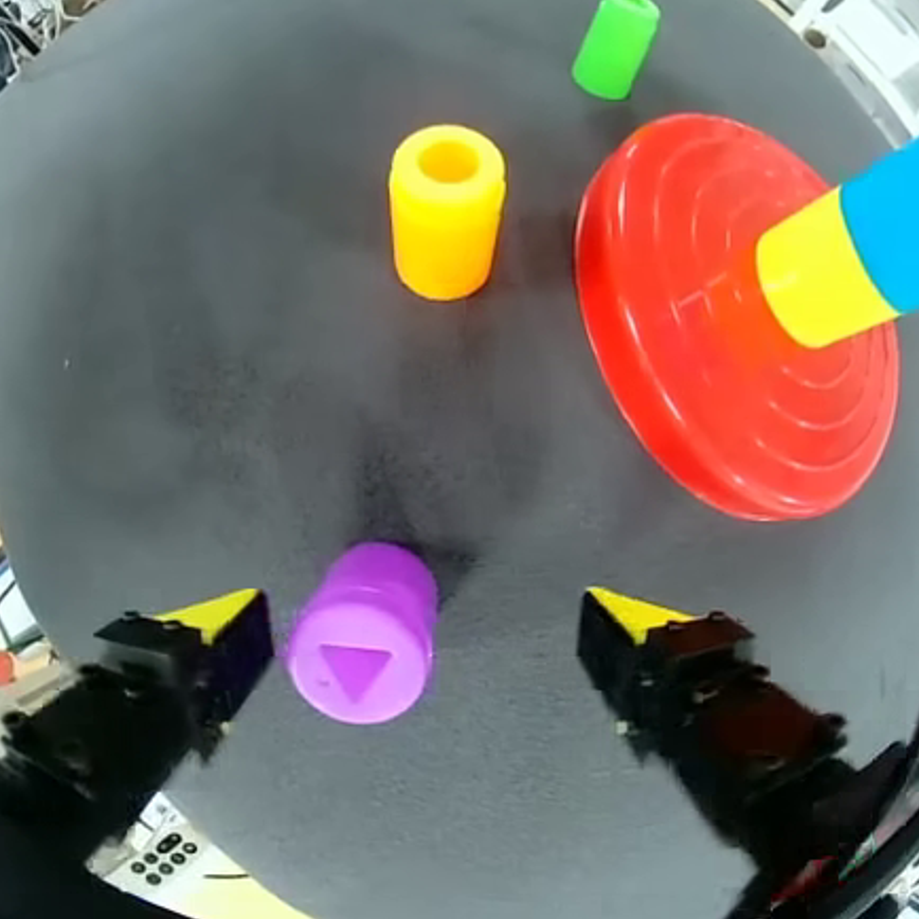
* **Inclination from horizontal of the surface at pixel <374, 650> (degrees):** 4
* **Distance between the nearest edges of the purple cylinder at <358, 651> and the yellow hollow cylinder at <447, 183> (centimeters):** 7.4
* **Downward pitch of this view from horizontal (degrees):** 87
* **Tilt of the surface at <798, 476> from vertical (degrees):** 89
